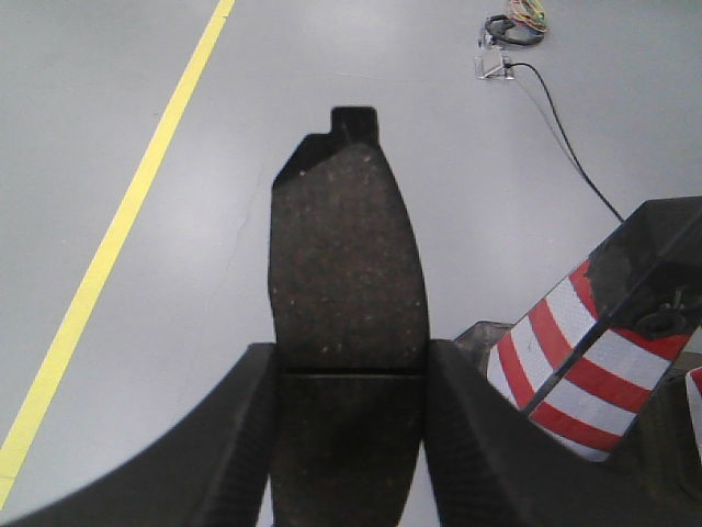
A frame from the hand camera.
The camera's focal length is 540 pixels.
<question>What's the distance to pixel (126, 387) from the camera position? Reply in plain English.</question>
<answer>The distance from the camera to pixel (126, 387) is 1.15 meters.</answer>
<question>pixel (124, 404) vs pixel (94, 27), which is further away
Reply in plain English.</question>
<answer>When pixel (124, 404) and pixel (94, 27) are compared by camera distance, the farther is pixel (94, 27).</answer>
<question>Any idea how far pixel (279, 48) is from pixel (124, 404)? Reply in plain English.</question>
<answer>The direct distance between pixel (279, 48) and pixel (124, 404) works out to 1.24 meters.</answer>
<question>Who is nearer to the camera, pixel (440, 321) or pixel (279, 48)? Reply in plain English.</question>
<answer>Between pixel (279, 48) and pixel (440, 321), the nearer to the camera turns out to be pixel (440, 321).</answer>
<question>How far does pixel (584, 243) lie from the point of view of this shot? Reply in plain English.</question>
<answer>Along the camera's viewing axis, pixel (584, 243) is 1.38 meters out.</answer>
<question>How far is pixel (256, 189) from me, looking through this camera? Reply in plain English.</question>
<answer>Measured from the camera, pixel (256, 189) is 1.47 meters away.</answer>
